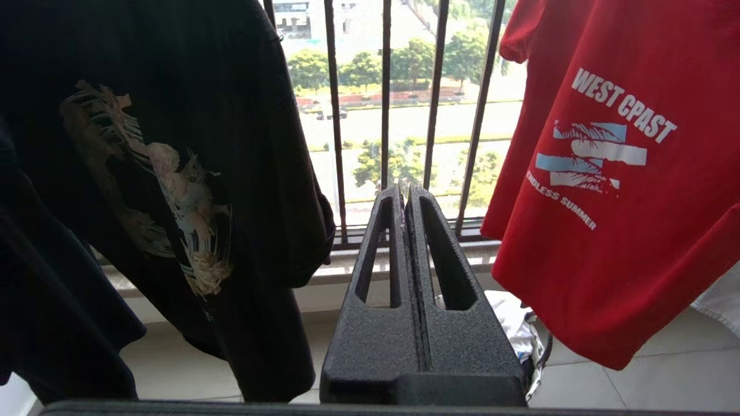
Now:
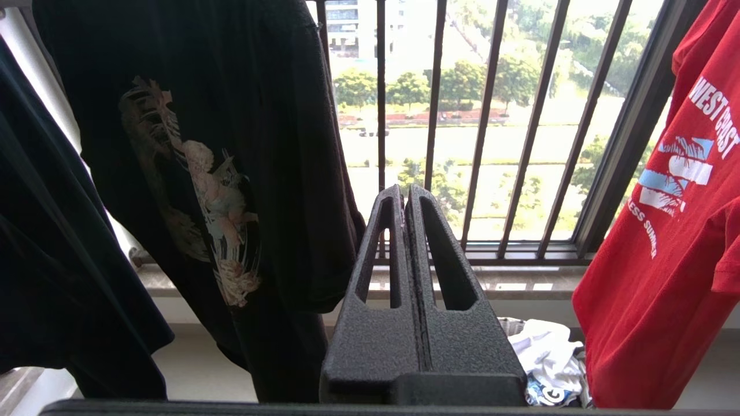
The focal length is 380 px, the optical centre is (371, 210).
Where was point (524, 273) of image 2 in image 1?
[479, 248]
